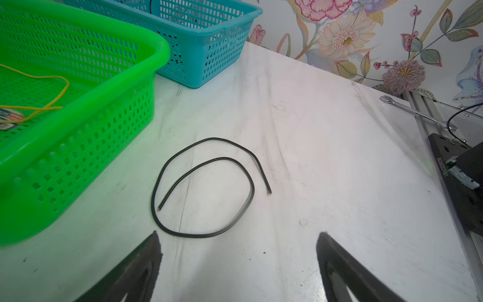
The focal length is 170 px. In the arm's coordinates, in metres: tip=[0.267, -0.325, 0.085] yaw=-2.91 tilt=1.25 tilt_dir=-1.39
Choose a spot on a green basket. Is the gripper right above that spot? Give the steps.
Green basket: pixel (108, 54)
Where the gripper would land: (226, 272)
Offset right in the image: about -0.184 m
Offset up in the image: about 0.222 m
Image right, in the arm's axes = (cos(yaw), sin(yaw)) = (cos(-2.91), sin(-2.91)) = (-0.973, -0.230)
Image up, in the arm's axes = (-sin(yaw), cos(yaw)) = (0.230, -0.973)
Move = offset right * image right + offset up * image up = -0.184 * (-0.973, -0.230) + 0.222 * (0.230, -0.973) = (0.230, -0.174) m
Goal = tip + move = (0.267, -0.325) + (0.230, -0.174) = (0.497, -0.499) m
Length of the move = sqrt(0.230^2 + (-0.174)^2) = 0.288 m
Lined up (within 0.02 m)? 0.288 >= 0.02, so no
